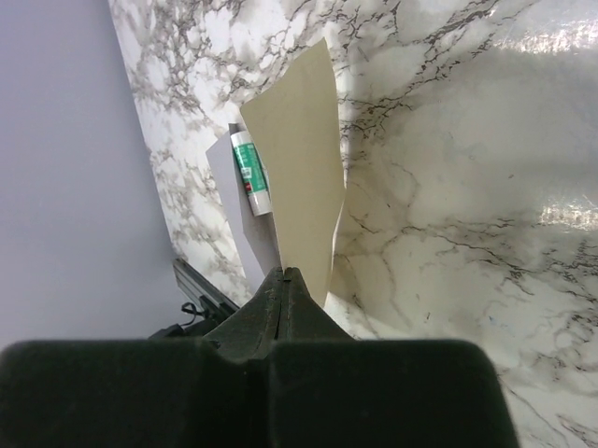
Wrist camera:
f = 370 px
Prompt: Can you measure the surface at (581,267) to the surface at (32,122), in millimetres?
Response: approx. 833 mm

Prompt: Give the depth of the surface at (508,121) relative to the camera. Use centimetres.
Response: approx. 16.2 cm

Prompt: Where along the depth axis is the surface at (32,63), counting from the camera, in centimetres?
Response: approx. 65.7 cm

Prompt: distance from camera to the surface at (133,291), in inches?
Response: approx. 32.8 in

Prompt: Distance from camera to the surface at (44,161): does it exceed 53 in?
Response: no

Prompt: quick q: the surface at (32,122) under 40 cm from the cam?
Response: no

